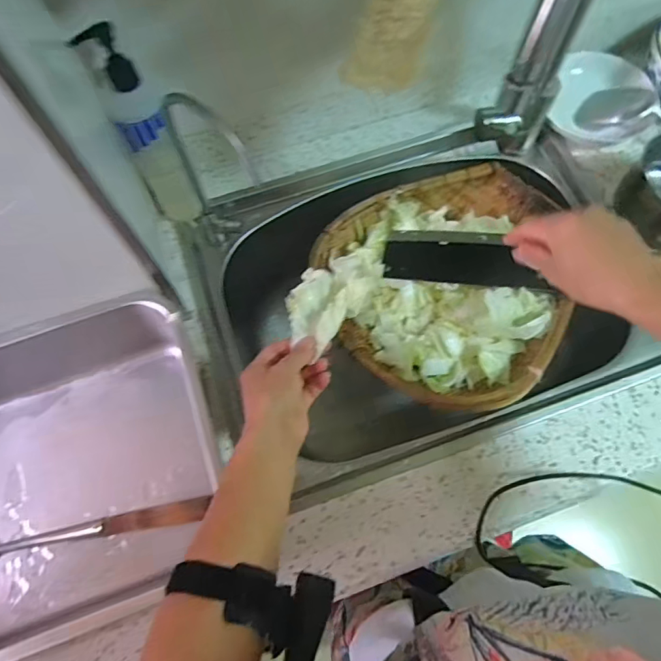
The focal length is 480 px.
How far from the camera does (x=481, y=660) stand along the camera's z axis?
29.1 cm

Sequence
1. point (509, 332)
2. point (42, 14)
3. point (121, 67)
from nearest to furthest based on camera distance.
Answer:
point (42, 14) < point (121, 67) < point (509, 332)

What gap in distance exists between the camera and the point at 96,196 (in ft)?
1.250

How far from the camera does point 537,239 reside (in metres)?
0.396

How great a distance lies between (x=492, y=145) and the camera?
27.32 inches

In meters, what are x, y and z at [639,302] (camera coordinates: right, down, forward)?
(0.228, -0.020, 0.351)

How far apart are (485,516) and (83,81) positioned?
1.999 feet

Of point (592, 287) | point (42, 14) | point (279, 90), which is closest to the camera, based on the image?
point (592, 287)

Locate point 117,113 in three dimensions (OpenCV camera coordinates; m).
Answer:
(-0.224, -0.228, 0.501)

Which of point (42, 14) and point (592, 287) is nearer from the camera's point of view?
point (592, 287)

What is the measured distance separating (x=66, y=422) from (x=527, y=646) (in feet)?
1.670

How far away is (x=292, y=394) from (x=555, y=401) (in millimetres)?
313

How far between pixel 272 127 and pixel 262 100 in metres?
0.036

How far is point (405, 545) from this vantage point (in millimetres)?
500

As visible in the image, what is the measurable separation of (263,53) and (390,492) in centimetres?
57.9

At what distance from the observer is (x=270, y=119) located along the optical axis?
0.660 metres

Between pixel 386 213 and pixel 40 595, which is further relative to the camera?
pixel 386 213

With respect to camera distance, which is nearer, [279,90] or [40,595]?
[40,595]

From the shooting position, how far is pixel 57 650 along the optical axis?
18.32 inches

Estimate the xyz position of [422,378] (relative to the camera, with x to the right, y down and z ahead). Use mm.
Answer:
(113, 59, 584)

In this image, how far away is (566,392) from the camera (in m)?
0.536

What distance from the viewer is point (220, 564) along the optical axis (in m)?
0.319

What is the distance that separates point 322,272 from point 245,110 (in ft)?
0.988
